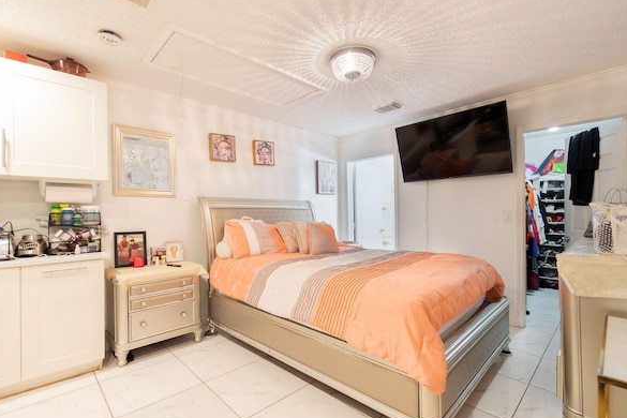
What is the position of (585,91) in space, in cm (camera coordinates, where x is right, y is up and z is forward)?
(264, 114, 281)

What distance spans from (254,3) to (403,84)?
1.70 m

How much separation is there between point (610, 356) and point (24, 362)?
3.40m

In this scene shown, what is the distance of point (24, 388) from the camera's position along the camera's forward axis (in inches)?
82.9

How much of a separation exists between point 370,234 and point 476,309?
3.00m

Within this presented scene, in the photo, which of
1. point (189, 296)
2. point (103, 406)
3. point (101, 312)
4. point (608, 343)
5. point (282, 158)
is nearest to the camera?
point (608, 343)

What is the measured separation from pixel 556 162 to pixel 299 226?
4916mm

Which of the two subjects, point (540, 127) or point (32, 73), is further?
point (540, 127)

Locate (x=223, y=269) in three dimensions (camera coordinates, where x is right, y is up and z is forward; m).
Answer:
(-0.88, -0.60, 2.90)

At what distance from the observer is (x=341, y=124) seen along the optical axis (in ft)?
14.2

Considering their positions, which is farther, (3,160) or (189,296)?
(189,296)

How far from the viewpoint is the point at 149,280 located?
101 inches

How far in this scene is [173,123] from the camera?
327 centimetres

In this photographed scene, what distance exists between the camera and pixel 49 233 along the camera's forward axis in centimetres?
249

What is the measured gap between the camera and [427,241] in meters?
3.96

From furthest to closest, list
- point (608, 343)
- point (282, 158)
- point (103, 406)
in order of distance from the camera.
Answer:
point (282, 158), point (103, 406), point (608, 343)

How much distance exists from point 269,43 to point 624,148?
374 cm

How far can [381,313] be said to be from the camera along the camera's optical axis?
62.7 inches

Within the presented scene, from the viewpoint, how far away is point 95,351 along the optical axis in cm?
234

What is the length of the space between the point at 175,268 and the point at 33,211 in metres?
1.18

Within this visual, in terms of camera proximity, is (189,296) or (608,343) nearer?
(608,343)

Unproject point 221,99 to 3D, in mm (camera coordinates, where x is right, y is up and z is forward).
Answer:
(-1036, 1235, 3365)

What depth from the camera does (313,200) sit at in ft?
15.3
